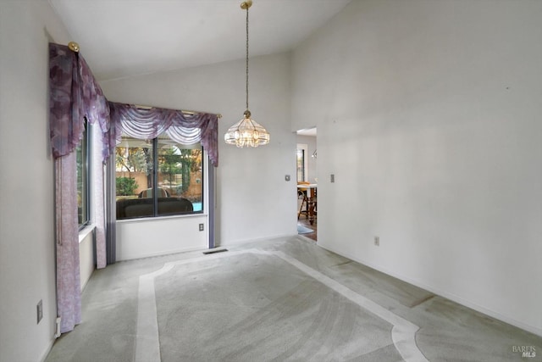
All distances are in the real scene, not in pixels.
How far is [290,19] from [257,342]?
4.14m

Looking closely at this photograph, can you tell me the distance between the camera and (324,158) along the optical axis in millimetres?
4352

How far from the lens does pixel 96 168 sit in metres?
3.42

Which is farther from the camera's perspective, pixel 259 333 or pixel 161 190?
pixel 161 190

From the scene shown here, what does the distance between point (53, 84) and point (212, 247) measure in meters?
3.19

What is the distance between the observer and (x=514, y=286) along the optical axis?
7.18 feet

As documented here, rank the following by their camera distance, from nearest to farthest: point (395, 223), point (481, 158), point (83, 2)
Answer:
1. point (83, 2)
2. point (481, 158)
3. point (395, 223)

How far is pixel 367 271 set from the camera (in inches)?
133

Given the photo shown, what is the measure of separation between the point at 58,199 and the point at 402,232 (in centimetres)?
358

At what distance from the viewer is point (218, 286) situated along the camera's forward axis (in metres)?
2.96

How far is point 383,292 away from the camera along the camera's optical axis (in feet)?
9.14

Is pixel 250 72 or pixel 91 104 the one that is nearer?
pixel 91 104

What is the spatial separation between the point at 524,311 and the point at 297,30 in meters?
4.58

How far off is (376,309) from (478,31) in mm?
2839

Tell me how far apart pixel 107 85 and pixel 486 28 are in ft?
15.1

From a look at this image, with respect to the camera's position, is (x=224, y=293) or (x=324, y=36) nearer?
(x=224, y=293)

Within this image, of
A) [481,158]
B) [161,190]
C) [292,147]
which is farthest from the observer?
[292,147]

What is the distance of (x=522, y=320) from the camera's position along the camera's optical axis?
2146mm

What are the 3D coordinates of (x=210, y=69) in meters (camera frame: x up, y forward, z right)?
(1.99, 4.41, -1.08)

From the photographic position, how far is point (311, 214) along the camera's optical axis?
686 centimetres

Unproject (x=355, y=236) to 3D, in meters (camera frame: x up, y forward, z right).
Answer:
(-0.86, 3.79, 1.29)

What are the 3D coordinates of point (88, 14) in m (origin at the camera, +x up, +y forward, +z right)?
(1.41, 2.10, -1.55)

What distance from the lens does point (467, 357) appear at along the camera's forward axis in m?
1.81
